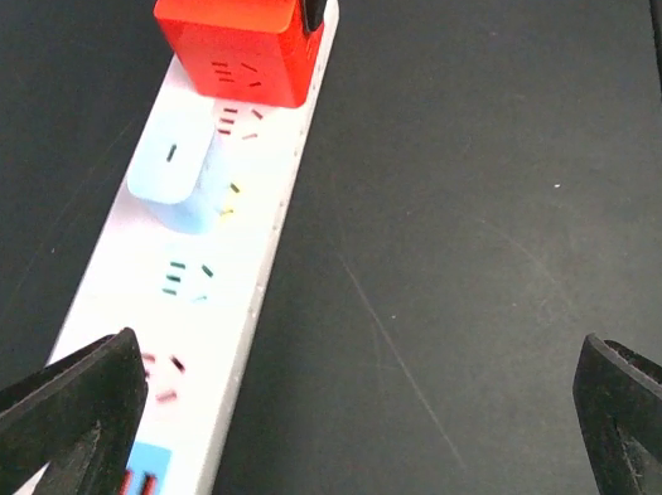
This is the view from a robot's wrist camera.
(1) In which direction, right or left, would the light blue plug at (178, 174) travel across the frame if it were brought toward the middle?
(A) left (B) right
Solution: B
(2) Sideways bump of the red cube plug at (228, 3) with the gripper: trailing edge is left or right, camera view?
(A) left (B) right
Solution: B
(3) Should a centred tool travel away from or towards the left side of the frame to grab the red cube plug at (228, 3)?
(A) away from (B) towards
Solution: B
